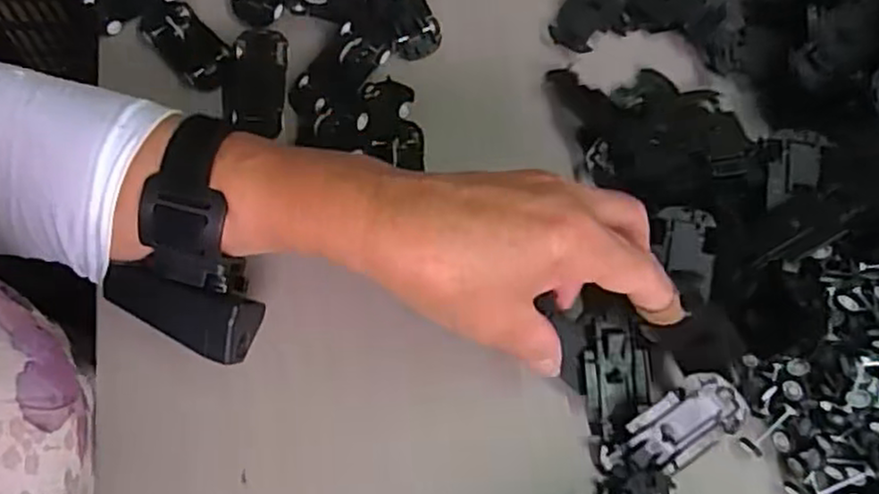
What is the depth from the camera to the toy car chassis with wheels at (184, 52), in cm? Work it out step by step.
Edge pixels: (150, 13), (222, 85)
Physical size parallel to the image plane ≈ 5.8 cm
Size in the image = √((222 − 150)² + (85 − 13)²) = 102 px
Focal length ≈ 700 px
Depth = focal length × physical size / size in the image = 700 × 5.8 / 102 = 39.8 cm
